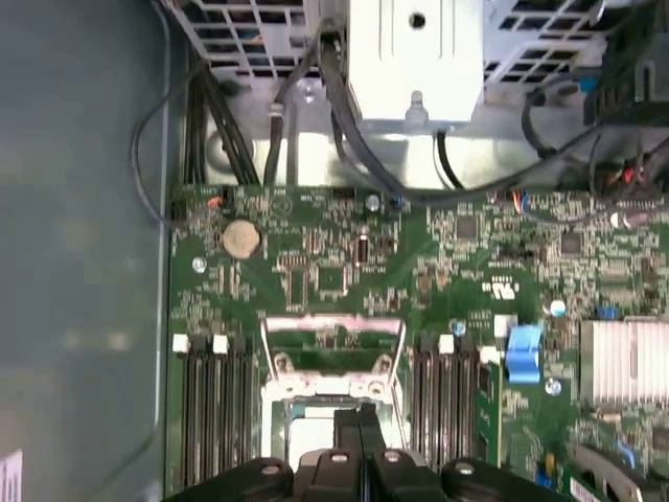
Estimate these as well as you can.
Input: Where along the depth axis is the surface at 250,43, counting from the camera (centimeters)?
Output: ~19.9 centimeters
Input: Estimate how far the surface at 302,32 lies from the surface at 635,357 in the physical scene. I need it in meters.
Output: ~0.234 meters
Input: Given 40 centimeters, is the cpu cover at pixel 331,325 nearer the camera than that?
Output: Yes
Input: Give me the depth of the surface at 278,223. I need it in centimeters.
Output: ~22.8 centimeters
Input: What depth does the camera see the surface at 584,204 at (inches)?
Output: ~9.0 inches
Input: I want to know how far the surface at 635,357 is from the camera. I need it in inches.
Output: ~8.5 inches
